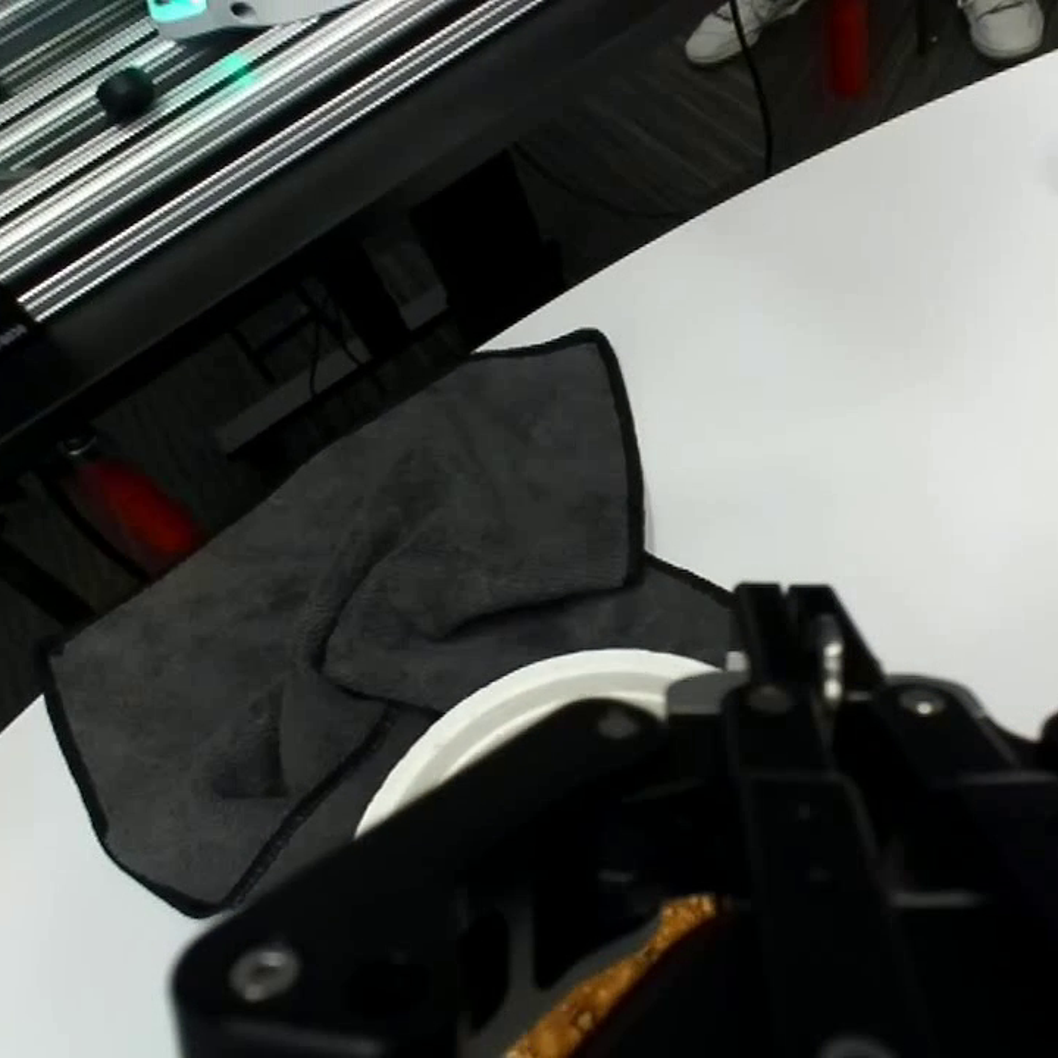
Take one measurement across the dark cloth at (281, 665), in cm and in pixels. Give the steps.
Physical span ≈ 25.8 cm
Endpoints: (73, 769), (640, 488)
Apparent span = sqrt((640 - 73)^2 + (769 - 488)^2) = 633 px
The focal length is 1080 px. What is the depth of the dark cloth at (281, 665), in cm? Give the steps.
Depth = focal length * physical span / apparent span = 1080 * 25.8 / 633 = 44.0 cm
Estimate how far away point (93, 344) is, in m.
0.457
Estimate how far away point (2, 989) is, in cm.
40.1
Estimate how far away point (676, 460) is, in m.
0.450
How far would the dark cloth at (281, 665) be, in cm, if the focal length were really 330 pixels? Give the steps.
Depth = focal length * physical span / apparent span = 330 * 25.8 / 633 = 13.5 cm
